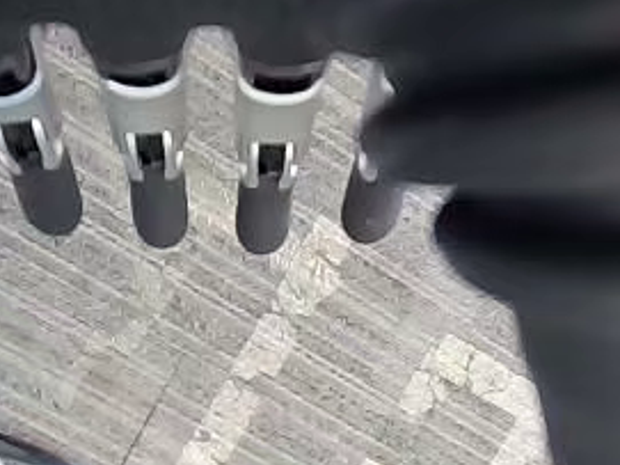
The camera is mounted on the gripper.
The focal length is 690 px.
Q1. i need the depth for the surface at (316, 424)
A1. That's 68.2 cm.

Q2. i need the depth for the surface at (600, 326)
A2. That's 7.0 cm.

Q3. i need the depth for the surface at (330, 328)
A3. That's 70.1 cm.

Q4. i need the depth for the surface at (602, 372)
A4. That's 7.4 cm.

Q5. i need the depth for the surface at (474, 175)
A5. That's 6.8 cm.

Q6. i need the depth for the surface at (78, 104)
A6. That's 66.2 cm.

